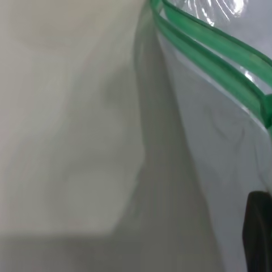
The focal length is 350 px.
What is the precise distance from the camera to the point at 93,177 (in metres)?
0.209

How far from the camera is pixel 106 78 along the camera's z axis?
23.3cm

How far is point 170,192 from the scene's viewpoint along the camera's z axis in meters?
0.218

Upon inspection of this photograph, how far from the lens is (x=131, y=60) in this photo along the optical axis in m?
0.242

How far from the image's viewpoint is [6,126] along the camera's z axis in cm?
20.5

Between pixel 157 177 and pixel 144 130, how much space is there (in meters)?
0.032

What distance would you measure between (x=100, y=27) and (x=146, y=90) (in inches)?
2.17

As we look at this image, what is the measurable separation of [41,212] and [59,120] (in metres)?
0.056

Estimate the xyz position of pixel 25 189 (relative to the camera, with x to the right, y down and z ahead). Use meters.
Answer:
(-0.062, 0.030, 0.197)

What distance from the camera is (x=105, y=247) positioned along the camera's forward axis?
198 mm

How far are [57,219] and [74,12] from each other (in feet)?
0.455

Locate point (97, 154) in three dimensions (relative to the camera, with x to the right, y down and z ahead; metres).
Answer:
(-0.024, 0.011, 0.215)

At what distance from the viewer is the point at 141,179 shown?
8.52 inches

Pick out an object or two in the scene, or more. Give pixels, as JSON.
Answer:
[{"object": "green strip", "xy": [226, 62]}]

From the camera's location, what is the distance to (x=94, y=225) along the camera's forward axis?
200 mm
